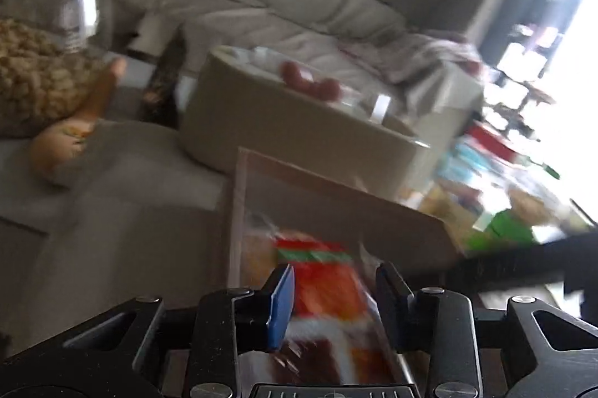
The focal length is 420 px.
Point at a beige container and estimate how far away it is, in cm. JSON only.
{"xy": [237, 107], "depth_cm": 35.2}
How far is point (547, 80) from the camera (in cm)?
318.0
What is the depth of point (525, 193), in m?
0.49
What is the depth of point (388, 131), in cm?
38.7
